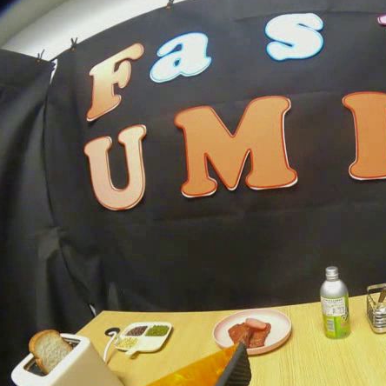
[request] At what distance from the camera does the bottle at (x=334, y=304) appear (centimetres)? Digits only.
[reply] 48.0
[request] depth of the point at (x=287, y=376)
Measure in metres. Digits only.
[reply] 0.418
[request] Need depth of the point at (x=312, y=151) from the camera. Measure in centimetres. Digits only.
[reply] 76.8
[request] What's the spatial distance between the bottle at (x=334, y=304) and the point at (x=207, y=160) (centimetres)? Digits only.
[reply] 62.1
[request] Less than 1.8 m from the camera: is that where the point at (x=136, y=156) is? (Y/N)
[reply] Y
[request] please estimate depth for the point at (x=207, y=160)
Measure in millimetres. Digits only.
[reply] 916
